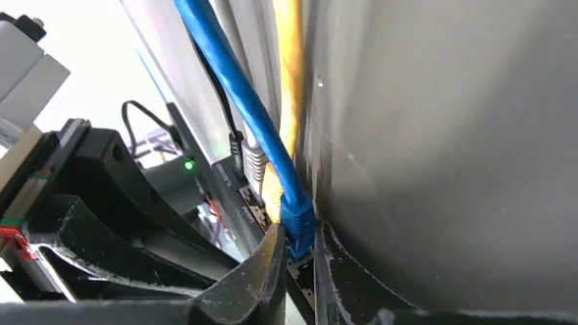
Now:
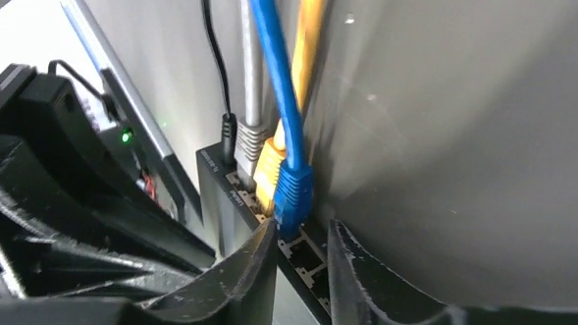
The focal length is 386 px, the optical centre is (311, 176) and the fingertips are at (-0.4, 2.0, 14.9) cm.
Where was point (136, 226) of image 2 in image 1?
[181, 256]
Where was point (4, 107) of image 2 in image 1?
[63, 166]
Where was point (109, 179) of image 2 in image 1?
[156, 217]
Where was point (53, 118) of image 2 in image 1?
[104, 170]
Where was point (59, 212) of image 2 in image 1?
[113, 255]
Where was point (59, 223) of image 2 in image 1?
[113, 265]
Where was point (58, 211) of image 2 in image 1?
[112, 254]
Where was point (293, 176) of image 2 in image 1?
[293, 212]
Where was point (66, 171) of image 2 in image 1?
[116, 217]
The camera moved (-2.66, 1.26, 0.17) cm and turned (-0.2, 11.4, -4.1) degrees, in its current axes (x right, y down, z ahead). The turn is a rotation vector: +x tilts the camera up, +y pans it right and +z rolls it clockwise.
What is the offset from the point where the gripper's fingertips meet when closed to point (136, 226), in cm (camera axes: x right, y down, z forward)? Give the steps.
Match in image 1: (181, 256)
Lens distortion: small
With the camera's turn undone = (181, 256) rotated by (0.2, -11.4, 4.1) degrees = (82, 249)
Shift in x = 82 - 136 = -54 px
Pixels from centre = 82 - 311 = -229 px
Depth = (focal length * move right - pixels from centre * move ahead) / shift = (386 * (-2.66) - (-229) * 0.17) / (-54) = (-1026.76 - (-38.93)) / (-54) = -987.83 / (-54) = 18.3 cm
Right of the camera = (x - centre x) * depth / focal length = (136 - 311) * 18.3 / 386 = -8.3 cm
Down from the camera = (y - centre y) * depth / focal length = (226 - 176) * 18.3 / 386 = 2.4 cm
From the fingertips = (right, down, depth) - fingertips = (-8.3, 2.4, 18.3) - (-0.4, 2.0, 14.9) = (-7.9, 0.4, 3.4) cm
Between the fingers? no
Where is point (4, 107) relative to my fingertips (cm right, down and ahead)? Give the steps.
Match in image 1: (63, 166)
Lens distortion: small
With the camera's turn undone = (63, 166) rotated by (0.2, -11.4, 4.1) degrees = (-62, 139)
Shift in x = -62 - 4 = -66 px
Pixels from centre = -62 - 311 = -373 px
Depth = (focal length * move right - pixels from centre * move ahead) / shift = (386 * (-2.66) - (-373) * 0.17) / (-66) = (-1026.76 - (-63.41)) / (-66) = -963.35 / (-66) = 14.6 cm
Right of the camera ≈ -11.8 cm
Down from the camera ≈ -2.7 cm
From the fingertips = (right, down, depth) - fingertips = (-11.8, -2.7, 14.6) - (-0.4, 2.0, 14.9) = (-11.4, -4.7, -0.3) cm
Between the fingers? no
